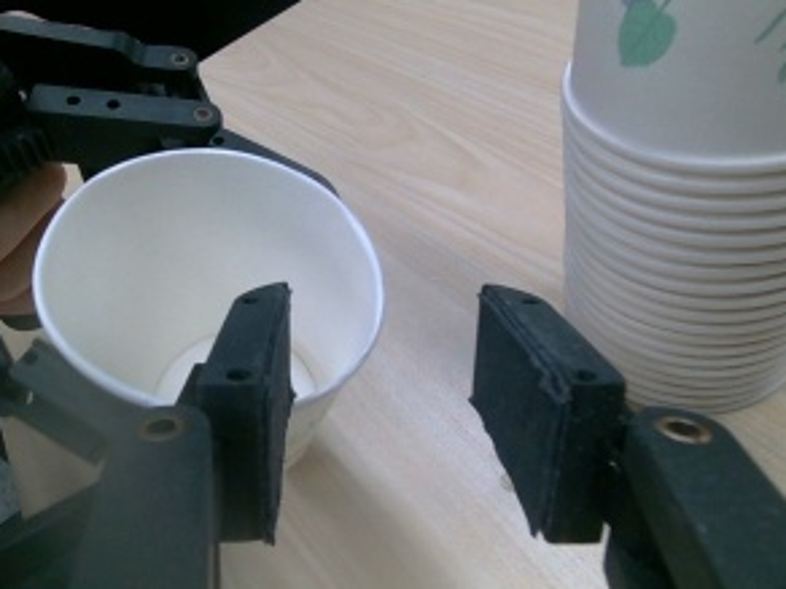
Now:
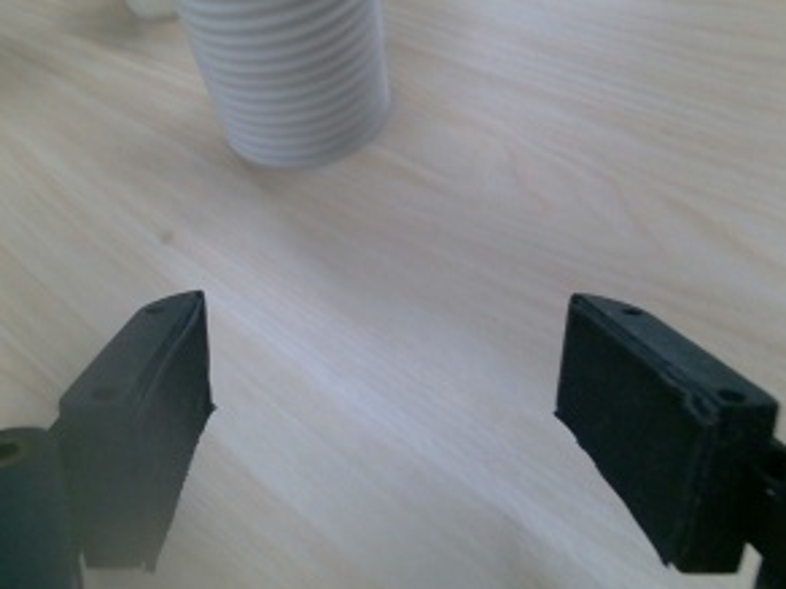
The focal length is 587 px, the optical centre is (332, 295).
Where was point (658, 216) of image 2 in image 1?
out of view
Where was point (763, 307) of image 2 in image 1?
out of view
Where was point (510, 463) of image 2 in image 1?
out of view
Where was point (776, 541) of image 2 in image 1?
on the gripper
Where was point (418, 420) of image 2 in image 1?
out of view
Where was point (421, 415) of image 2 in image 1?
out of view
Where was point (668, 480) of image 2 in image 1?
on the gripper
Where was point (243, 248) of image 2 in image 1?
hidden
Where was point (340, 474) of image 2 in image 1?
out of view
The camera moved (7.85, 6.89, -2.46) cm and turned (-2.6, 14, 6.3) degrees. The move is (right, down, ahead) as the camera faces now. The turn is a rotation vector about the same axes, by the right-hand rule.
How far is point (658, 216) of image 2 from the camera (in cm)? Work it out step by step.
In image 1: out of view, so can't triangulate
Depth ~ 18.9 cm
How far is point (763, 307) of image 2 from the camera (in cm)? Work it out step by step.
In image 1: out of view, so can't triangulate
Depth ~ 16.5 cm
